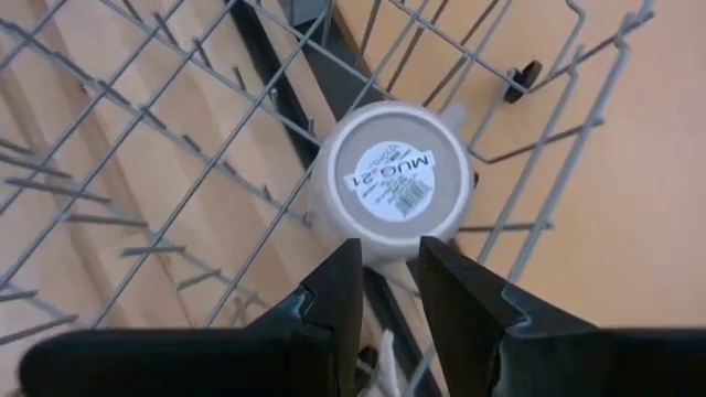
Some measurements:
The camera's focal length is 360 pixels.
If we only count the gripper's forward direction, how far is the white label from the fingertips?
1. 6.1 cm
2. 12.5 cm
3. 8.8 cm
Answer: 3
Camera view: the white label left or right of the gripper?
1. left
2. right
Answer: 2
